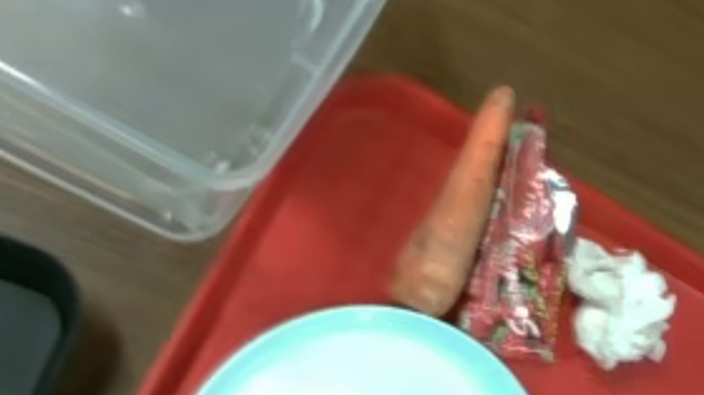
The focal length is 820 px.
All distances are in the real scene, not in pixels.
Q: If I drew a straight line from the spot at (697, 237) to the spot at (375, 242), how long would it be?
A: About 0.206 m, straight-line.
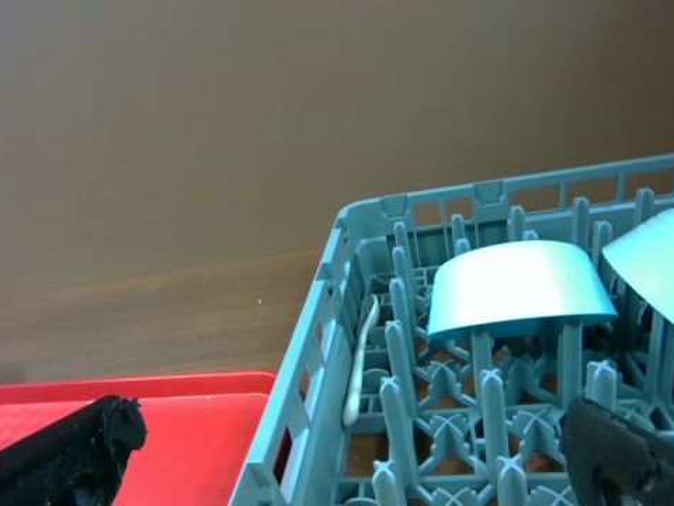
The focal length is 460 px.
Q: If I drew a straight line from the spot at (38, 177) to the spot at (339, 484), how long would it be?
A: About 0.621 m, straight-line.
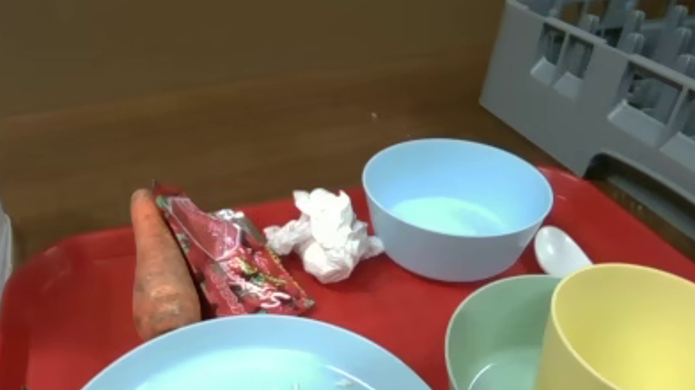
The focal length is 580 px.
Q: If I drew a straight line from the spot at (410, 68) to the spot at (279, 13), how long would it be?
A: About 0.163 m, straight-line.
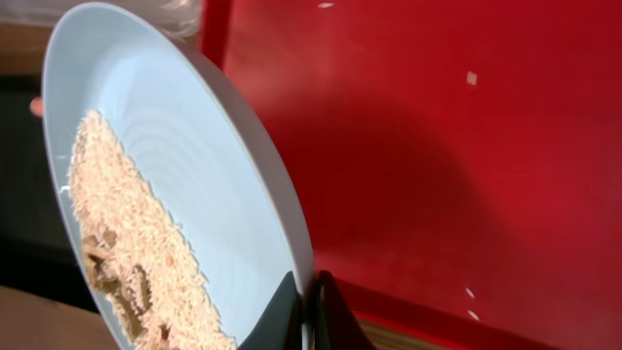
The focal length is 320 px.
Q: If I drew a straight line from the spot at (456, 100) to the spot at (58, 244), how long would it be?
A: About 0.373 m, straight-line.
